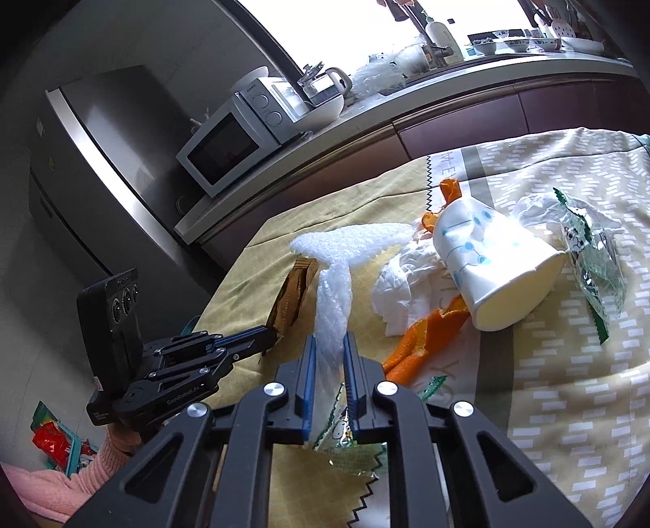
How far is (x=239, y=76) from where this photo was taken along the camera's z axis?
0.789 metres

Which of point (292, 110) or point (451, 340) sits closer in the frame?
point (451, 340)

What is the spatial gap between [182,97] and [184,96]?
0.018m

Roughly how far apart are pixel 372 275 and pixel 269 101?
2.334 ft

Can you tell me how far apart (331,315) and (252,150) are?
2.627 ft

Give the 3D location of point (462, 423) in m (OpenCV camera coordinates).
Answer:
(0.041, 0.043, 0.058)

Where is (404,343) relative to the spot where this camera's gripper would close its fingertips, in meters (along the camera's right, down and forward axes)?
(0.048, 0.003, 0.021)

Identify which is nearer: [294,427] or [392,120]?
[294,427]

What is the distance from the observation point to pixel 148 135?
702mm

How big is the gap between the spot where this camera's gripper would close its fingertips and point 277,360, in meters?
0.114

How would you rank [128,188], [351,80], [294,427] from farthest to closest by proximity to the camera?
[351,80] → [128,188] → [294,427]

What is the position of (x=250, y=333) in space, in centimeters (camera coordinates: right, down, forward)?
(-6.6, 4.4, 20.4)

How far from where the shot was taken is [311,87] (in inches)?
31.64

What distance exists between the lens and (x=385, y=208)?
29.2 centimetres

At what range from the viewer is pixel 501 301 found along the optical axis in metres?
0.104

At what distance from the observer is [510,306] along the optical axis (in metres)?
0.106

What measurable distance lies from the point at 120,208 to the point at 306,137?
25.87 inches

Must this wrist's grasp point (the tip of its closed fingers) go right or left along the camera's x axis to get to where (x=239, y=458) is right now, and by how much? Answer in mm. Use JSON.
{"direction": "left", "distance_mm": 23}

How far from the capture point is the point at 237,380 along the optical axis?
23.4 centimetres

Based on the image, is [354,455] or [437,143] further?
[437,143]

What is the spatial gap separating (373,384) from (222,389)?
0.217 metres

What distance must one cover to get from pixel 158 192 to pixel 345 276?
0.928 meters

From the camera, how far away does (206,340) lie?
0.204 meters

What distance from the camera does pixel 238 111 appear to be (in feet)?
1.995

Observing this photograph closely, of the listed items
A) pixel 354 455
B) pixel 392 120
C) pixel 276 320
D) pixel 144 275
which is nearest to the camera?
pixel 354 455

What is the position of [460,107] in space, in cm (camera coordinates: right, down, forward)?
(29.7, -38.8, 39.6)

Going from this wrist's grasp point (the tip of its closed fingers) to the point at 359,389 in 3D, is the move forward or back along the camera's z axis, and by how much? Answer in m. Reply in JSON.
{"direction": "back", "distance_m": 0.048}
